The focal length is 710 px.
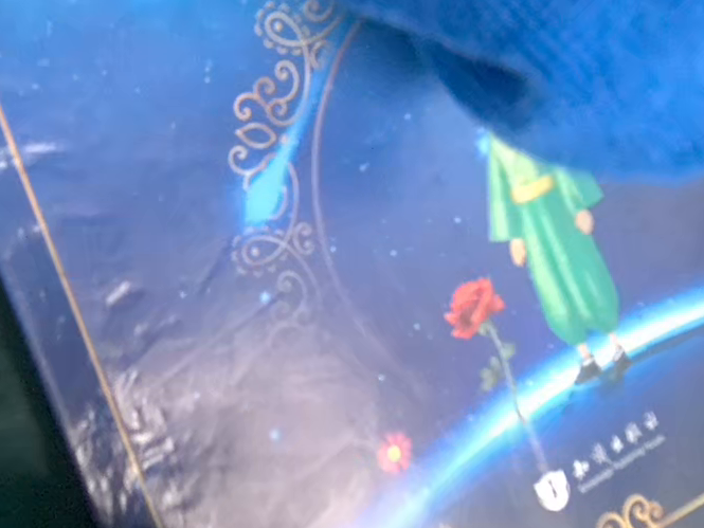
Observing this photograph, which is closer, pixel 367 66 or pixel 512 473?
pixel 367 66

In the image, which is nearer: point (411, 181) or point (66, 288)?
point (66, 288)

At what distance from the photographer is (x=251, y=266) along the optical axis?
100 mm

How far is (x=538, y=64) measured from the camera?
0.08 m

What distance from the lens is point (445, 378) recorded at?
0.385ft

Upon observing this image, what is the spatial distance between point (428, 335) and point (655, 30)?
0.05 meters

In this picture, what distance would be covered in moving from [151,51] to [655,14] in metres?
0.06

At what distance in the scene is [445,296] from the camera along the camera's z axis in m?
0.12

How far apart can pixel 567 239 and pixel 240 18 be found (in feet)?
0.20

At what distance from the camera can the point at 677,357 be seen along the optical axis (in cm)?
13.7

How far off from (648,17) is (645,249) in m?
0.06

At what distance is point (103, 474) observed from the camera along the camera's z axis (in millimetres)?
94

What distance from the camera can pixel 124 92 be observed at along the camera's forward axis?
8.9 cm

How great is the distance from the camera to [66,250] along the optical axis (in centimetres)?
8.8

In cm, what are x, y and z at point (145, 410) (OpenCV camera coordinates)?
(-2.8, 1.8, 9.5)

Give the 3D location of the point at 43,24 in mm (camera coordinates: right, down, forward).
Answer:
(-39, -28, 83)

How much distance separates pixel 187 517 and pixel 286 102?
55mm

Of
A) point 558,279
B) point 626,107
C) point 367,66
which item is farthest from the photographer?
point 558,279

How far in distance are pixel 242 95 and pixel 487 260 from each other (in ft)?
0.15

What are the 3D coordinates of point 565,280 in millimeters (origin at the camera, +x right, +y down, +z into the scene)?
(31, 1, 125)

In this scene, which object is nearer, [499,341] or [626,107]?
[626,107]

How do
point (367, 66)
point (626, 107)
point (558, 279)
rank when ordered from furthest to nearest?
point (558, 279) → point (367, 66) → point (626, 107)

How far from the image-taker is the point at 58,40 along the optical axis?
0.274 feet
